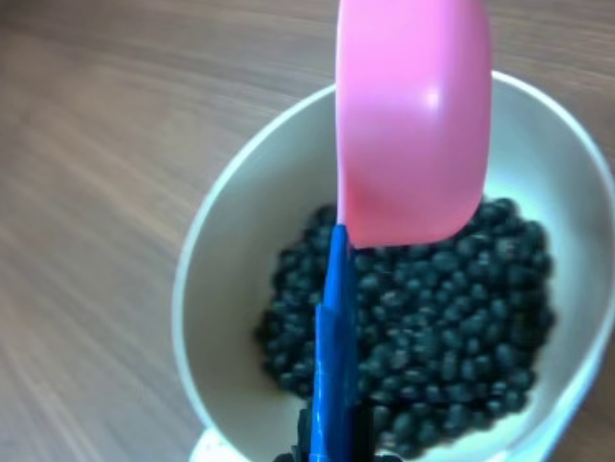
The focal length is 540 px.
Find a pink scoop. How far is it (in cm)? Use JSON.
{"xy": [415, 30], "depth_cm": 11.5}
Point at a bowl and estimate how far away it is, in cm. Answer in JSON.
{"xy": [548, 168], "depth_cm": 21.4}
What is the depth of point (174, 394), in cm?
33.9
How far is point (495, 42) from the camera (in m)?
0.329
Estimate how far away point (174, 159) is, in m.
0.423
